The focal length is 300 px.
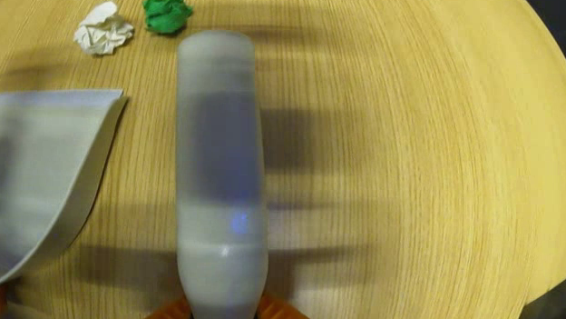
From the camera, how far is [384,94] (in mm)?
188

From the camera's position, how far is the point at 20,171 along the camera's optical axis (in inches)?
5.55

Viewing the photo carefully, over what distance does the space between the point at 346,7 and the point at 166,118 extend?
17.4 centimetres

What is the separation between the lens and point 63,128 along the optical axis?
0.15 meters

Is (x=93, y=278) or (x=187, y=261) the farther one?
(x=93, y=278)

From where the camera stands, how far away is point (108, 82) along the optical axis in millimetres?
166

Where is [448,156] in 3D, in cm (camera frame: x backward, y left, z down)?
(-18.5, -12.0, -0.2)

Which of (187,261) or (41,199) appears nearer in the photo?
(187,261)

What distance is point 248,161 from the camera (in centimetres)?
10.5

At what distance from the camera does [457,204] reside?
0.584 feet

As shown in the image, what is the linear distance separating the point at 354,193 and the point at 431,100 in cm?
10.2

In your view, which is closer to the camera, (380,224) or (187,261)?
(187,261)

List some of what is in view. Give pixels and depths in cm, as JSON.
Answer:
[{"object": "crumpled green paper ball", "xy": [165, 9], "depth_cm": 15.8}, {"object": "small broom", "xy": [218, 190], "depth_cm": 9.8}, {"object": "crumpled white paper ball", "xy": [102, 28], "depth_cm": 15.2}]

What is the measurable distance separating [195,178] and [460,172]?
0.600 feet

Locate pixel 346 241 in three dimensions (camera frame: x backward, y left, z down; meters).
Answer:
(-0.163, -0.039, 0.053)

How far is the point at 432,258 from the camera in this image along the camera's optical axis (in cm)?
16.7

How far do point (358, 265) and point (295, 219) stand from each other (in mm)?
52

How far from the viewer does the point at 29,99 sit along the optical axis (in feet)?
0.50
